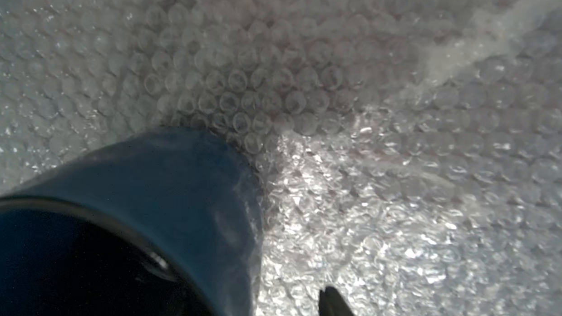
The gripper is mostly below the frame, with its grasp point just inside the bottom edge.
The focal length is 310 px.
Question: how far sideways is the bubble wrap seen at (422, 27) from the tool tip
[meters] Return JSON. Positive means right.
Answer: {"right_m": 0.068}

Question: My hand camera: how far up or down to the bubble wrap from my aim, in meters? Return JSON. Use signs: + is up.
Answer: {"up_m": 0.066}

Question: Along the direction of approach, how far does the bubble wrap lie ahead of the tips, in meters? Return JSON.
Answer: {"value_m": 0.068}

